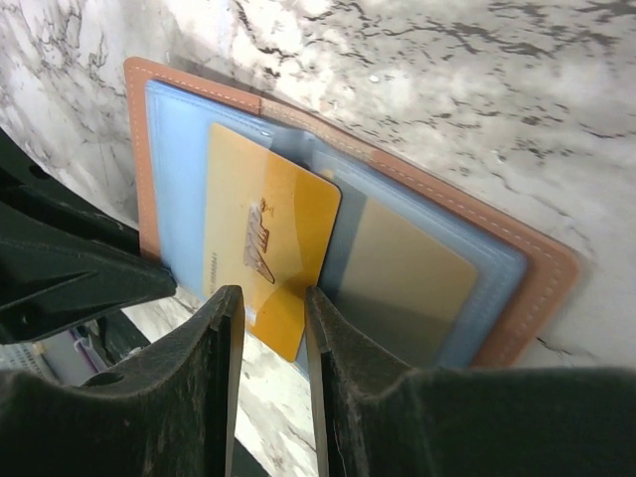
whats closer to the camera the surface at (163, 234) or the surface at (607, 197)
the surface at (607, 197)
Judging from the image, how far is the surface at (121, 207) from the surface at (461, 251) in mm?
approximately 224 millimetres
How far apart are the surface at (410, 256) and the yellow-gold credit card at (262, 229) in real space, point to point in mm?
approximately 56 millimetres
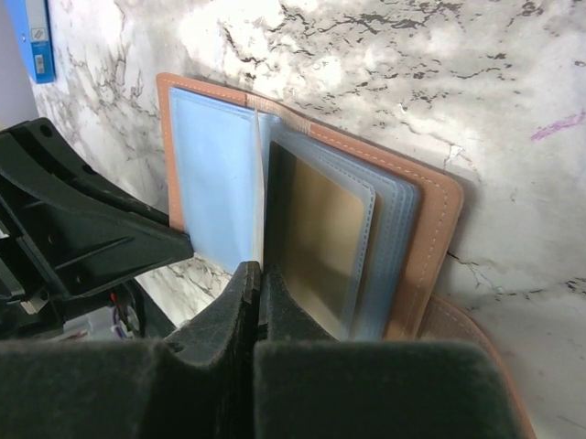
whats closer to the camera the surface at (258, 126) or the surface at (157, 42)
the surface at (258, 126)
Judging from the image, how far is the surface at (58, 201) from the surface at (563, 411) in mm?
approximately 229 millimetres
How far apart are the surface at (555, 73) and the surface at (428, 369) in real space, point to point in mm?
approximately 86 millimetres
